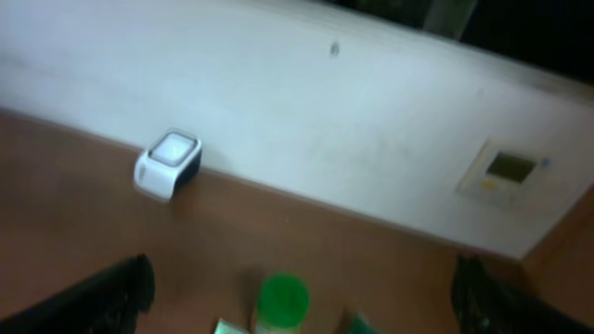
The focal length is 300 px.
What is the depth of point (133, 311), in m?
0.09
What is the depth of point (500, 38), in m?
0.52
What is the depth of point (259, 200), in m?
0.67
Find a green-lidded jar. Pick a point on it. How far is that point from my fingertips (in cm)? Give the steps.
Where the fingertips would meet: pixel (293, 276), depth ~ 9.5 cm
Green-lidded jar: pixel (283, 301), depth ~ 37.7 cm
Forward = object depth - fingertip depth = 37.7 - 9.5 = 28.2 cm
Right of the fingertips ~ -1.3 cm
Down from the fingertips ~ 13.5 cm
Total distance = sqrt(forward**2 + right**2 + down**2) = sqrt(28.2**2 + (-1.3)**2 + 13.5**2) = 31.3 cm
